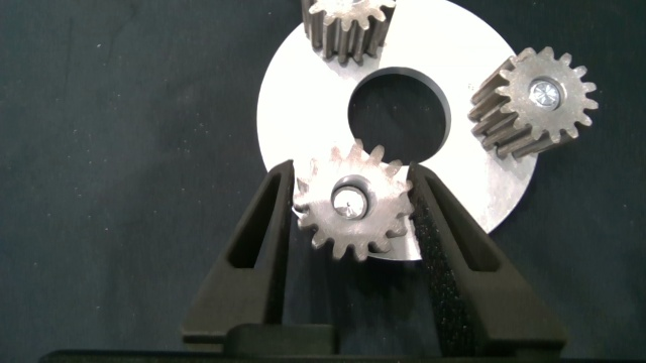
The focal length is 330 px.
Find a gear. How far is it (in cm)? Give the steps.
Position in the image: (530, 101)
Edges: (508, 59), (553, 146)
Size in the image = √((553 - 508)² + (146 - 59)²) = 98 px
True size ≈ 4.1 cm
Distance = focal length · true size / size in the image = 330 · 4.1 / 98 = 13.8 cm
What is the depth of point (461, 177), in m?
0.15
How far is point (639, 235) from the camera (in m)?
0.16
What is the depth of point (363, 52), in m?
0.17
